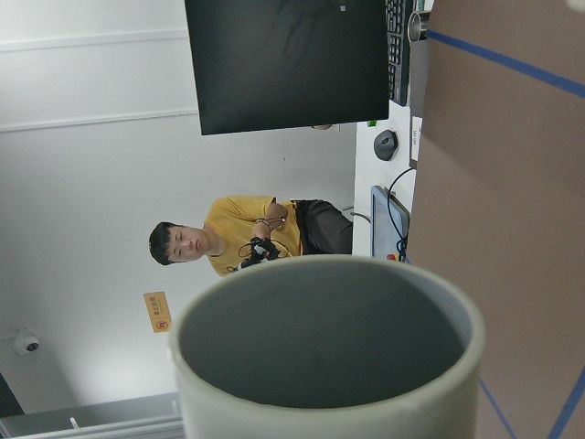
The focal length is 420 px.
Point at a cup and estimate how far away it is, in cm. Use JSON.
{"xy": [328, 365], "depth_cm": 15.3}
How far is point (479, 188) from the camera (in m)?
0.530
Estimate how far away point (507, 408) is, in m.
0.522
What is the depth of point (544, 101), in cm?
39.9
